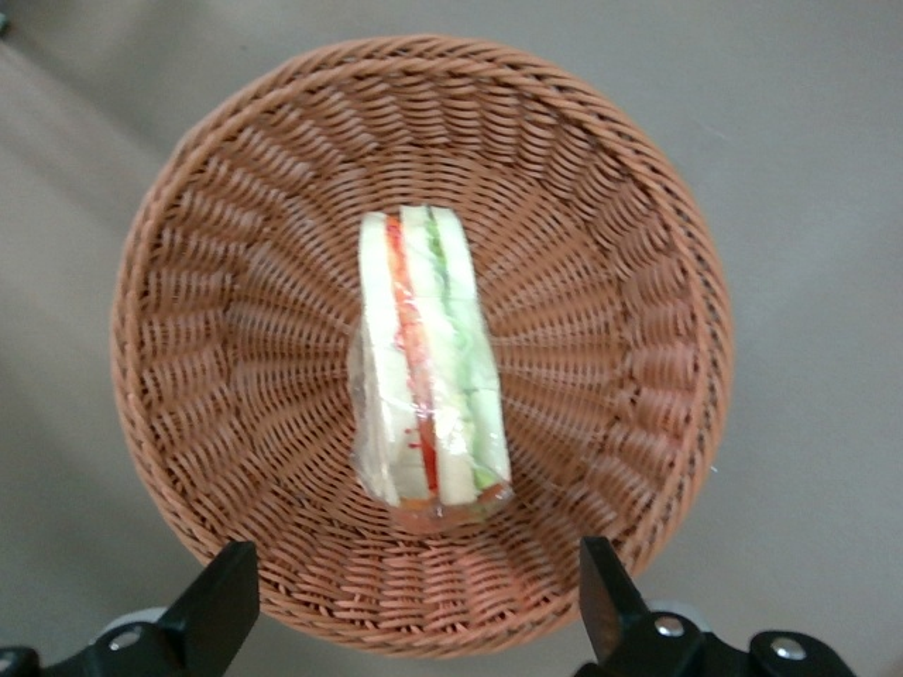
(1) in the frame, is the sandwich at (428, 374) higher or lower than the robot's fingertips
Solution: higher
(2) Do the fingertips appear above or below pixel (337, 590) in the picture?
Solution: above
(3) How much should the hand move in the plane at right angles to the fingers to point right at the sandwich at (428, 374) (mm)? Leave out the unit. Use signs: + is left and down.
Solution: [-2, -33]
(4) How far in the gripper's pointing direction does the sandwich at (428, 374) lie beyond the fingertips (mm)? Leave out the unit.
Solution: 54
